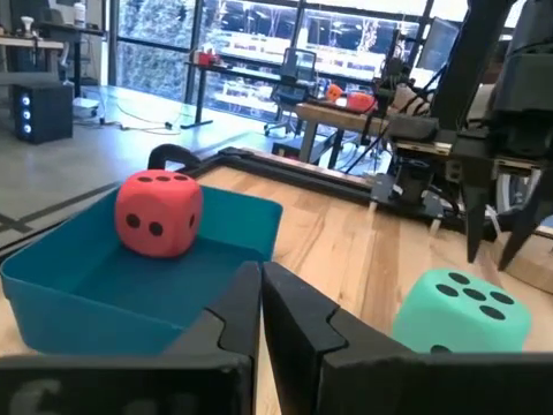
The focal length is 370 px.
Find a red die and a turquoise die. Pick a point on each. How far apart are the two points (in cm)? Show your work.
Red die: at (159, 197), depth ≈ 39.0 cm
Turquoise die: at (461, 316), depth ≈ 27.7 cm
Gap in the image plane ≈ 26.3 cm
Depth gap = 39.0 − 27.7 = 11.3 cm
Distance = √(gap in the image plane² + depth gap²) = √(26.3² + 11.3²) = 28.6 cm
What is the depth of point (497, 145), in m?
0.270
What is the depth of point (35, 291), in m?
0.248
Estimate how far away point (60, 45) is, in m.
3.372
